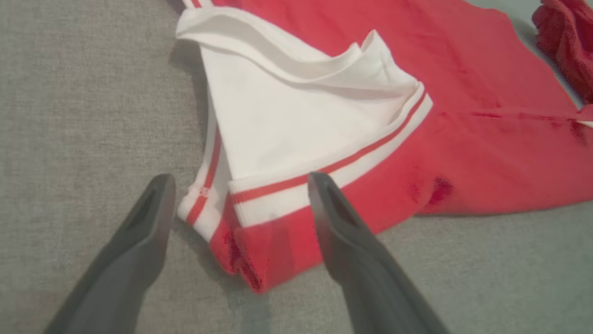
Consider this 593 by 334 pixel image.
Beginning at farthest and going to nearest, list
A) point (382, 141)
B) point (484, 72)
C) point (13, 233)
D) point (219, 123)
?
point (484, 72) → point (382, 141) → point (219, 123) → point (13, 233)

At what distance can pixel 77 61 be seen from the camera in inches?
5.23

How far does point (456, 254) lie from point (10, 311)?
0.650 ft

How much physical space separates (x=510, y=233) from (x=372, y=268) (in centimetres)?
18.8

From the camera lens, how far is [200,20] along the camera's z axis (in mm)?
144

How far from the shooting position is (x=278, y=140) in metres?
0.143

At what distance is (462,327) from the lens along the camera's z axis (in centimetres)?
17.5

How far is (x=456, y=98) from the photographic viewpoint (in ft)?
0.835

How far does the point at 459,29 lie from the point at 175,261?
0.324m

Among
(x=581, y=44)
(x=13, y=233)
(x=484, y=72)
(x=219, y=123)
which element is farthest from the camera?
(x=581, y=44)

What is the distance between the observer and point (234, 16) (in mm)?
146

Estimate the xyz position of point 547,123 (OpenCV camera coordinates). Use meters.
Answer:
(0.209, -0.036, 0.304)

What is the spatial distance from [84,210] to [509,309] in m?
0.219

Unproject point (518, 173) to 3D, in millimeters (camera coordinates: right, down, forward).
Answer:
(144, 4, 238)

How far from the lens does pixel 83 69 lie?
0.133 meters

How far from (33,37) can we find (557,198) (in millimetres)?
333

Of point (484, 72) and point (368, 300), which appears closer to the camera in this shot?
point (368, 300)

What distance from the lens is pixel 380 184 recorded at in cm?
16.8

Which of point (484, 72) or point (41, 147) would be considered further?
point (484, 72)

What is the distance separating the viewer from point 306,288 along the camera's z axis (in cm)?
13.8

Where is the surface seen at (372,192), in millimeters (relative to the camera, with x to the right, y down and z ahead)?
(35, 12, 163)

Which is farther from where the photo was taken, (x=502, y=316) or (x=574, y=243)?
(x=574, y=243)

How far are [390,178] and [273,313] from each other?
0.286 ft
